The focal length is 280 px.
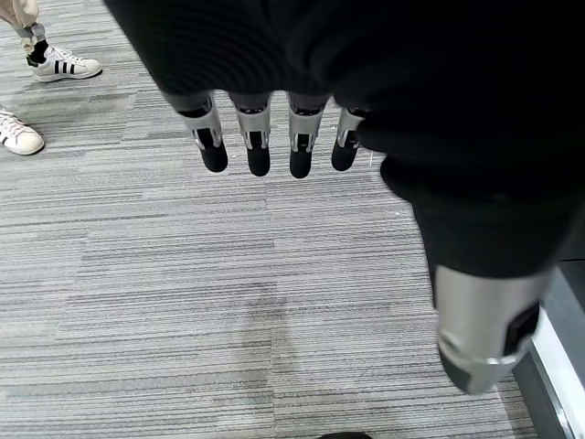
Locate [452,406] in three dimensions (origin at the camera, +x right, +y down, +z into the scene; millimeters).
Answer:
(283, 315, 526)

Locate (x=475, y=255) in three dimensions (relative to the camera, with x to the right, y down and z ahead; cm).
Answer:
(3.5, 0.4, 5.7)

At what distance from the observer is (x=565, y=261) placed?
514mm

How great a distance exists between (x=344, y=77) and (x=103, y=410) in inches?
27.32

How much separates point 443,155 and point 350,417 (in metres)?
0.585

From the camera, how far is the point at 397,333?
1.954 feet

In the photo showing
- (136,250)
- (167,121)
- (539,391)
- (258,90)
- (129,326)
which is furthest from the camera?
(167,121)

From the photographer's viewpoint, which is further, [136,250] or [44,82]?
[44,82]

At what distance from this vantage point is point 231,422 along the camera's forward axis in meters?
0.514

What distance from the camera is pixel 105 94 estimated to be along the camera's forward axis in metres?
1.077

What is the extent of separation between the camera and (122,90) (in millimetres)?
1091

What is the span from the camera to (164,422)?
514 millimetres

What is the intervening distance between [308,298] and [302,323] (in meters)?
0.056

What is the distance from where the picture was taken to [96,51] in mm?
1250

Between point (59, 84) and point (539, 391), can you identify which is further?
point (59, 84)

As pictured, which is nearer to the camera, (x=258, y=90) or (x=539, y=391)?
(x=258, y=90)

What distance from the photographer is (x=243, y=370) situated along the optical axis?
1.834 ft

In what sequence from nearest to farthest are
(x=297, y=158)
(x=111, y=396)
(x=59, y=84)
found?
(x=297, y=158), (x=111, y=396), (x=59, y=84)

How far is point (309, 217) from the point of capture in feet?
2.490

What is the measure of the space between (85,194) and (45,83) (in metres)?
0.712

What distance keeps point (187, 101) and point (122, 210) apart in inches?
32.45

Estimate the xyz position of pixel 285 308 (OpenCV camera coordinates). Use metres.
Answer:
(-0.029, 0.160, 0.625)

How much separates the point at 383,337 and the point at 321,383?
0.157 metres
